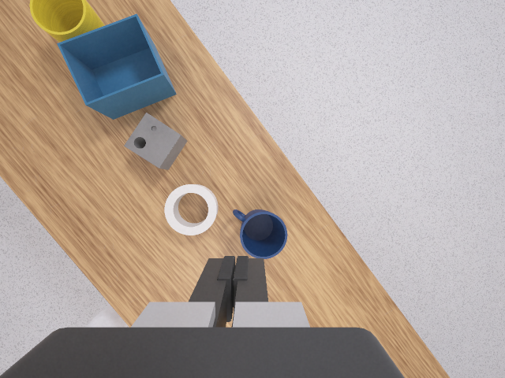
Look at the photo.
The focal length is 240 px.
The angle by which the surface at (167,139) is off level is 0 deg.
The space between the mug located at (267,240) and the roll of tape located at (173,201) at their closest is 3.6 cm.
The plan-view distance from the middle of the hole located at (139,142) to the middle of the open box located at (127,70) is 15.6 cm.
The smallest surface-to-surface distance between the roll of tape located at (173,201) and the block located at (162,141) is 5.1 cm.
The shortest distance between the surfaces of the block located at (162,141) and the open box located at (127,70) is 4.1 cm.
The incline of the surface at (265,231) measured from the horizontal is 1 deg.
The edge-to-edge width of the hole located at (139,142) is 2.4 cm.
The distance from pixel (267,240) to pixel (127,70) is 50.9 cm.
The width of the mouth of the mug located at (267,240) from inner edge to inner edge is 8.6 cm.
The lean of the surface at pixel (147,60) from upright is 90 deg.
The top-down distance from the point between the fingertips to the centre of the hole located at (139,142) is 23.3 cm.
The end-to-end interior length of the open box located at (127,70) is 14.9 cm.
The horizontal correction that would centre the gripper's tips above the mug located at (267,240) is 7.9 cm.
